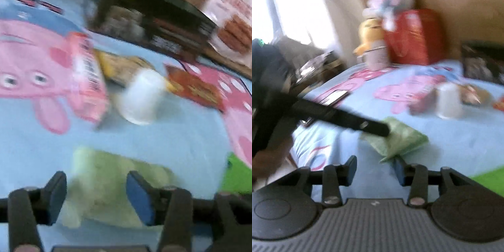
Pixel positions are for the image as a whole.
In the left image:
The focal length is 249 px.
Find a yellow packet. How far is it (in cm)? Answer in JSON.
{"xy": [120, 66], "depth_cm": 25.8}
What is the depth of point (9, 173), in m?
0.156
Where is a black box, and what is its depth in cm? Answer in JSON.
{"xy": [153, 20], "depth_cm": 33.5}
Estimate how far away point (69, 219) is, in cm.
14.6
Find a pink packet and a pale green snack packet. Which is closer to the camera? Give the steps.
Pink packet: pixel (87, 76), depth ≈ 22.1 cm
Pale green snack packet: pixel (110, 176), depth ≈ 15.5 cm
Depths: 15.5 < 22.1
Closer to the camera: pale green snack packet
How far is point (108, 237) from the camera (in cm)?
15.1
